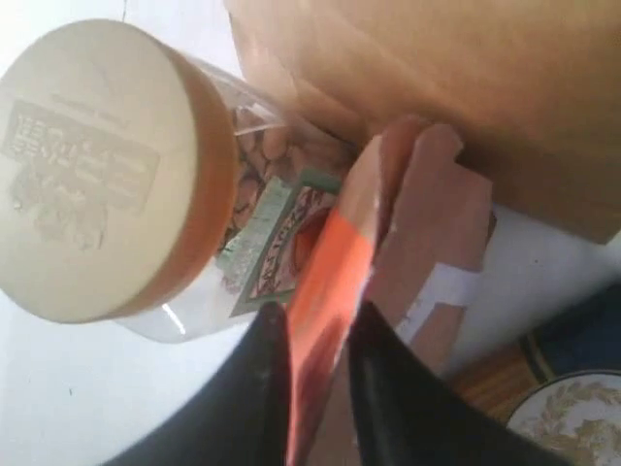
Query: Which sits further from the lens, pixel (174,275) or pixel (598,316)?
Result: It would be pixel (598,316).
Query: Pixel (174,275) is how far from pixel (566,314) in metres?
Result: Close to 0.18m.
Query: So how far is pixel (148,416) from pixel (57,61) in metres?
Result: Roughly 0.25m in a straight line.
Query: Depth order question: does pixel (57,61) come after pixel (566,314) going away from the camera? Return a boolean.
Result: False
Query: Who is nearer to the camera, pixel (148,416) or pixel (275,414)?
Result: Pixel (275,414), it seems.
Query: How distant is pixel (598,316) from pixel (21,414) in metres?
Result: They're about 0.38m apart.
Query: please estimate depth for pixel (21,414)
Report lengths in metres.
Result: I'd estimate 0.35m.
